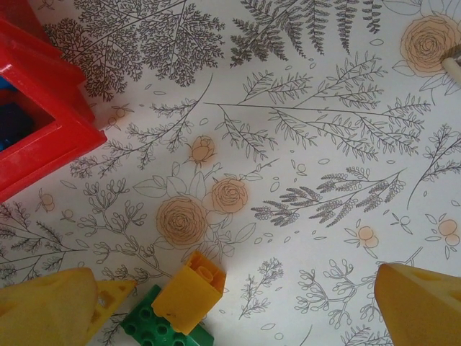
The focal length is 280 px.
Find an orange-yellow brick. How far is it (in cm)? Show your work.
Position in the image: (194, 290)
Edges: (169, 320), (215, 265)
Size in the image = √((215 - 169)² + (320 - 265)²) = 72 px
True size ≈ 4.8 cm
Depth = focal length · true size / size in the image = 280 · 4.8 / 72 = 18.7 cm
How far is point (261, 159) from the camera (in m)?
0.206
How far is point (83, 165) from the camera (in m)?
0.215
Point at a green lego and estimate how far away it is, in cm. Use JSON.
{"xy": [148, 328], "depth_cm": 19.9}
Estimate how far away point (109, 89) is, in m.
0.209
